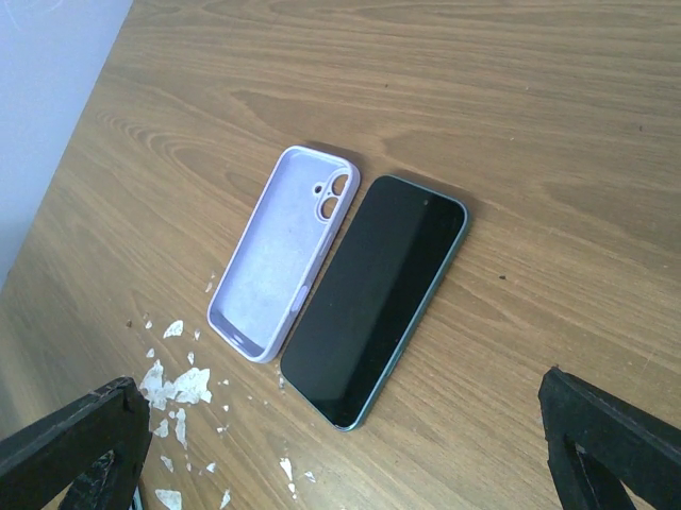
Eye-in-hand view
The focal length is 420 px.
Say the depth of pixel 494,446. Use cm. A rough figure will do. 20 cm, roughly.
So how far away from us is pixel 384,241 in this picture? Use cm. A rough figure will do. Approximately 25 cm.
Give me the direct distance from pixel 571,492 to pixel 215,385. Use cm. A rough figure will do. About 27 cm, straight-line.
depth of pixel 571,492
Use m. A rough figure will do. 0.08 m, roughly.
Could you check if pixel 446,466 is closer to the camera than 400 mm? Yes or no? yes
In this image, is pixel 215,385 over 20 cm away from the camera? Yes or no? yes
